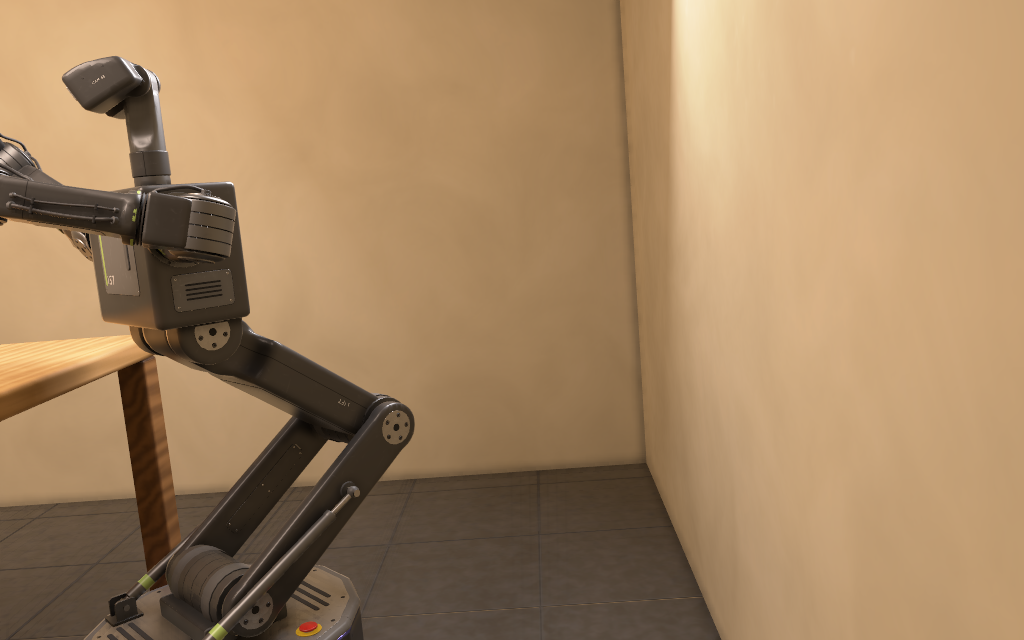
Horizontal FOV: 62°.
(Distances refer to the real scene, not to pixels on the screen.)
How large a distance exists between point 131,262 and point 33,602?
1.450 metres

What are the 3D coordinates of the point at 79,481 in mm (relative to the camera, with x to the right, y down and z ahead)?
(-1615, 603, 3209)

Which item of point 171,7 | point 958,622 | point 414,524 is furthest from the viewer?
point 171,7

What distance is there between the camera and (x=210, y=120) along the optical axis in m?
3.002

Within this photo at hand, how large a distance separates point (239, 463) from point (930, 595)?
2.773m

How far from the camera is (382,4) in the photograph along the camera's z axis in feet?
9.619

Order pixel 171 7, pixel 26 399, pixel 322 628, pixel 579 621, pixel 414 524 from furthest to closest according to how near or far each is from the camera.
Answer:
pixel 171 7 → pixel 414 524 → pixel 579 621 → pixel 322 628 → pixel 26 399

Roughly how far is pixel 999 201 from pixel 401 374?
8.573 ft

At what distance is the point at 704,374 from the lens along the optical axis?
1.873m

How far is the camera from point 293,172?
3.022m

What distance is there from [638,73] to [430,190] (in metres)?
0.849

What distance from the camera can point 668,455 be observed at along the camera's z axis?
2544 mm

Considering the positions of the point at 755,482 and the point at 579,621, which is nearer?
the point at 755,482

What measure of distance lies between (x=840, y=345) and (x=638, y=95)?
176.4cm

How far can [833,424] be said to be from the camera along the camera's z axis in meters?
1.048

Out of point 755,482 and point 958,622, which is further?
point 755,482

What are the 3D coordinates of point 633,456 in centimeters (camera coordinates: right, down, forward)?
(44.5, 50.0, 314.7)

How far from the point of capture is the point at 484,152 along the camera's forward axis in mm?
2997

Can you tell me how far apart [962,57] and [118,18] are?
2.970m

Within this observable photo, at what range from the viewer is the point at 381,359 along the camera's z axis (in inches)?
122.61

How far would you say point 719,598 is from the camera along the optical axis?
6.209 feet

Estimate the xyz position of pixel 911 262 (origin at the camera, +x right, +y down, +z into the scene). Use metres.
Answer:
(0.370, -0.053, 0.796)
